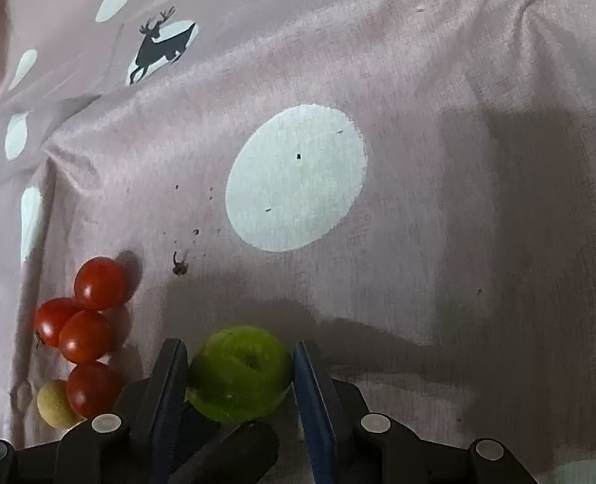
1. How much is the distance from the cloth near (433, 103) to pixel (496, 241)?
Looks like 62 millimetres.
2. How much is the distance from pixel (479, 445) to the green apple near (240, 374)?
Looks like 64 millimetres.
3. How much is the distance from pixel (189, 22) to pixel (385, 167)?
Looks like 198 millimetres.
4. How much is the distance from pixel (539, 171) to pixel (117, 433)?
Looks like 137 millimetres.
